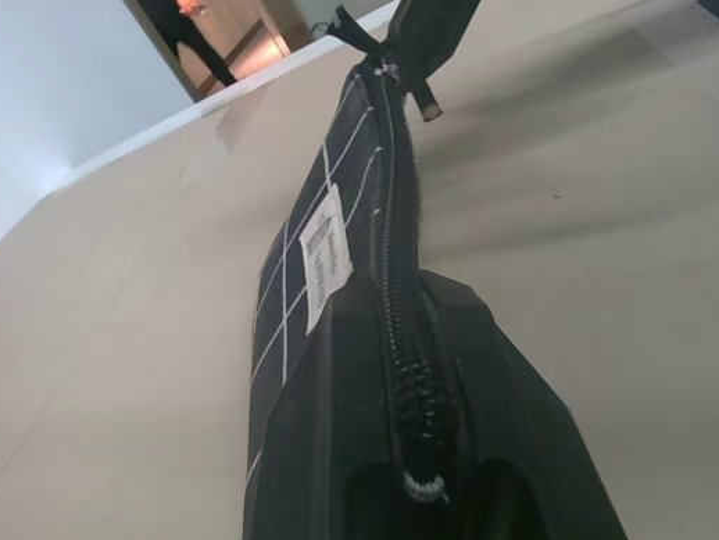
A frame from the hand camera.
Does the camera see the spot at [475, 108] at a greater distance than the spot at [31, 189]? Answer yes or no. Answer: No.
how far between the spot at [475, 108] and the spot at [712, 68]
Roughly is fine. Answer: As the crow flies, the spot at [475, 108] to the spot at [712, 68] is 0.11 metres.
Work out how far the spot at [401, 10] is from the camera's viewpoint. Roughly is fine. Answer: The estimated depth of the spot at [401, 10] from the camera is 0.22 metres.
So how far is the spot at [171, 465] from the spot at [401, 10]? Roughly is fine. Answer: Taking depth into account, the spot at [171, 465] and the spot at [401, 10] are 0.20 metres apart.
how far is the spot at [707, 124] from the spot at [31, 189] in real life
Roughly is fine. Answer: From the spot at [31, 189] to the spot at [707, 124] it is 0.86 metres.
Find the distance between the spot at [707, 124] and the camera. Roughly is fine. Answer: The spot at [707, 124] is at a depth of 0.21 metres.
